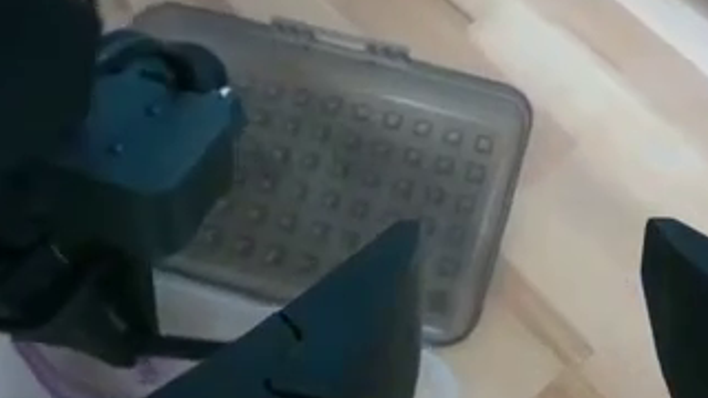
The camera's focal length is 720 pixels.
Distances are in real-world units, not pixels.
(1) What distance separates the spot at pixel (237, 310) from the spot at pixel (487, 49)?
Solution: 19.6 cm
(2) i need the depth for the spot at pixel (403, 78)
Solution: 40.4 cm
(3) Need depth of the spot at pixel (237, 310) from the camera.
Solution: 36.8 cm
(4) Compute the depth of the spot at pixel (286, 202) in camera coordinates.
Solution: 38.5 cm
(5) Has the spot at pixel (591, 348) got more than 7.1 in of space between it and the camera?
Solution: yes
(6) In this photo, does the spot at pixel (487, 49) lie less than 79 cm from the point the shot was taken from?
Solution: yes
